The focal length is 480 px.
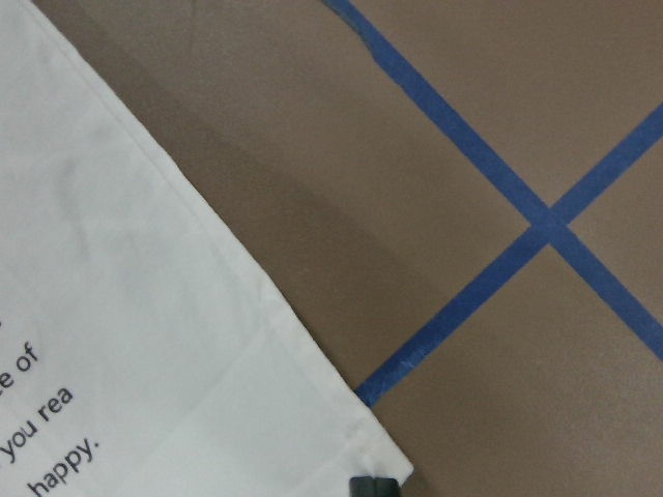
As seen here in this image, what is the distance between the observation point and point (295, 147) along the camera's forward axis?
20.5cm

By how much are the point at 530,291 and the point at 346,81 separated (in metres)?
0.117

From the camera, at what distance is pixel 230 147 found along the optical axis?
0.679ft

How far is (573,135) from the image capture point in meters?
0.199

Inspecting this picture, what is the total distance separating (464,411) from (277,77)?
0.162m

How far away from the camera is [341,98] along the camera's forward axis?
0.205 m

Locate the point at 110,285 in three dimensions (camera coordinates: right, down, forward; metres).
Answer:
(-0.096, 0.017, 0.206)

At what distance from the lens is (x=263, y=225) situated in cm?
20.5

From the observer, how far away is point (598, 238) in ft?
0.645

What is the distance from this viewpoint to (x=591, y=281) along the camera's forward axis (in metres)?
0.196

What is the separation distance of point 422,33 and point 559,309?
0.129 meters

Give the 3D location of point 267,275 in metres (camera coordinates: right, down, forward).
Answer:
(-0.027, 0.012, 0.202)

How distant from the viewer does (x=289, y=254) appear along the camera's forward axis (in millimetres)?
204

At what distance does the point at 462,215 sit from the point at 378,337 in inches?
2.43

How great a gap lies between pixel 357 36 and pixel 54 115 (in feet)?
0.451

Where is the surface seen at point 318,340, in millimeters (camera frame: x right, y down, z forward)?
(-6, 39, 202)

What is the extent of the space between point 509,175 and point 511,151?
10 millimetres

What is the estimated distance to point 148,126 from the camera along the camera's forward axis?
0.209 metres
